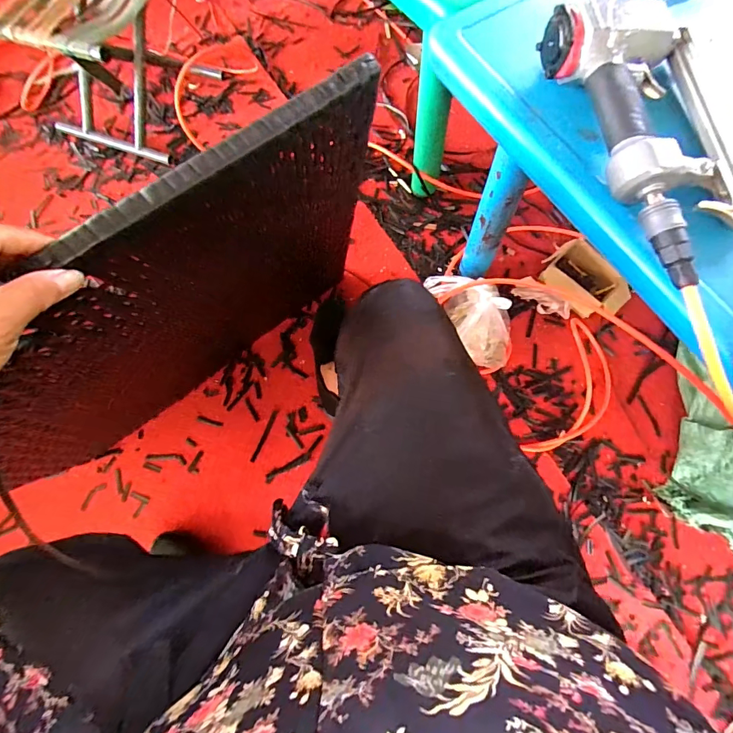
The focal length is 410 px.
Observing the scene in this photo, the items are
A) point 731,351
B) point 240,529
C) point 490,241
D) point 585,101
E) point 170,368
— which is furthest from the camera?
point 170,368

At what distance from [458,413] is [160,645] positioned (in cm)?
31.1

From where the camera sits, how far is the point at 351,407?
40.0 centimetres

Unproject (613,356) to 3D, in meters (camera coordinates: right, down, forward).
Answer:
(0.511, -0.026, 0.823)

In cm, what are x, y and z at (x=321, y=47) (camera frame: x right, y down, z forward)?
(-12.4, -89.9, 105.3)

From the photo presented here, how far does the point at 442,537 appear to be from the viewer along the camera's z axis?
35.0 cm

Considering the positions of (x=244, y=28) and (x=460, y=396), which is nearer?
(x=460, y=396)

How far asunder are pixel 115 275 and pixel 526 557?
385 millimetres

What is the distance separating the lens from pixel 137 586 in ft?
1.286

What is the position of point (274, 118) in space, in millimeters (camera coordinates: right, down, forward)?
(-62, -169, 260)

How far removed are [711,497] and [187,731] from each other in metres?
0.885

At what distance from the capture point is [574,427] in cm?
78.4

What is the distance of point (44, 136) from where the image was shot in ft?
3.321

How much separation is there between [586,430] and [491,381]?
0.674 feet

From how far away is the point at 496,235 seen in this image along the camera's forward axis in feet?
2.213

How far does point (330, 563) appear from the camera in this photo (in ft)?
1.121

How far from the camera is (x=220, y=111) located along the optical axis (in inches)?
40.19

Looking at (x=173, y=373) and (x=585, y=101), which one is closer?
(x=585, y=101)

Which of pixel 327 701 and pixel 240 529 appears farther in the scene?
pixel 240 529

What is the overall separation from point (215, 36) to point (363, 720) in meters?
1.469

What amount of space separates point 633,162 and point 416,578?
372 mm

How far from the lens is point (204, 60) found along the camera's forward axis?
1.039 m

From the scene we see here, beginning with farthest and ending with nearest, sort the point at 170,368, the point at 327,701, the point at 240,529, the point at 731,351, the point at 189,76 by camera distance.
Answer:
1. the point at 189,76
2. the point at 170,368
3. the point at 240,529
4. the point at 731,351
5. the point at 327,701
